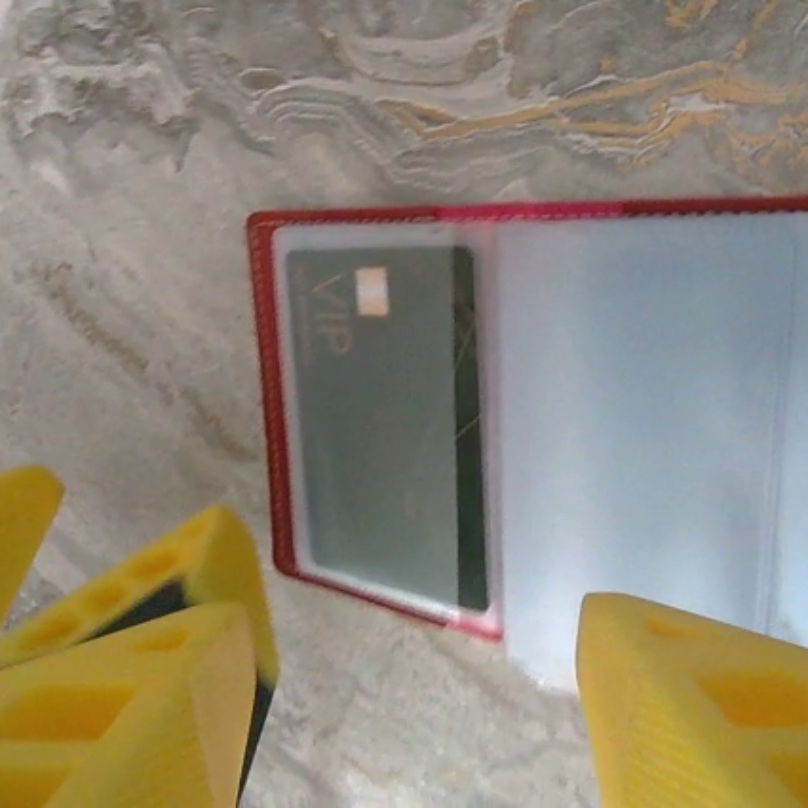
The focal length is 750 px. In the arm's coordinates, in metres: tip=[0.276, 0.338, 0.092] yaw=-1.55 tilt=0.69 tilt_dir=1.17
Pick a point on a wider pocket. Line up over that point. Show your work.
Wider pocket: pixel (654, 449)
Going straight down, the gripper lands at: (623, 475)
Gap right in the image ≈ 0.006 m
Gap up in the image ≈ 0.007 m
Image right, in the arm's axes = (cos(yaw), sin(yaw)) = (cos(-1.55), sin(-1.55)) = (0.021, -1.000)
Image up, in the arm's axes = (-sin(yaw), cos(yaw)) = (1.000, 0.021)
Move = gap right × image right + gap up × image up = 0.006 × (0.021, -1.000) + 0.007 × (1.000, 0.021) = (0.007, -0.006) m
Target = tip + move = (0.276, 0.338) + (0.007, -0.006) = (0.283, 0.332) m
Length of the move = √(0.007² + (-0.006)²) = 0.009 m
Already lined up (within 0.02 m)? 0.009 < 0.02, so yes
